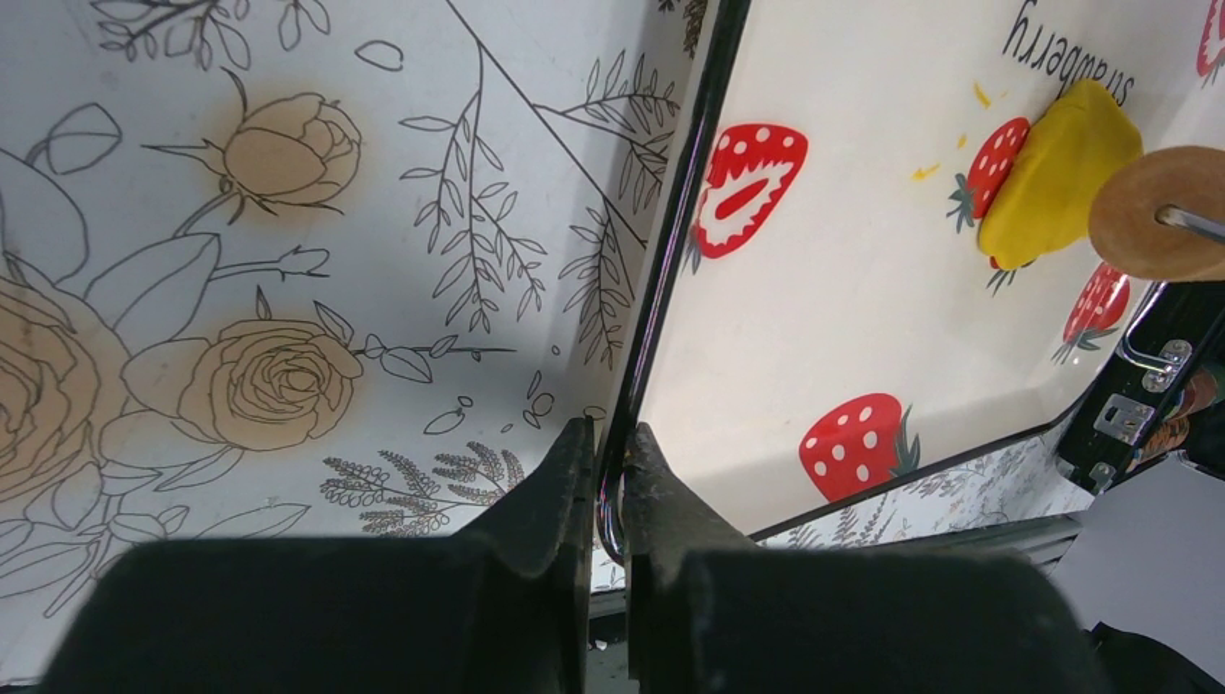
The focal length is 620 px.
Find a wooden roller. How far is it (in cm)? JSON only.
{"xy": [1167, 187], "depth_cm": 18.9}
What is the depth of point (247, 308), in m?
0.098
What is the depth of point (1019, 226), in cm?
22.6
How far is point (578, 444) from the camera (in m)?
0.121
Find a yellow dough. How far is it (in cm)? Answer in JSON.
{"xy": [1082, 145], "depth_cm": 21.7}
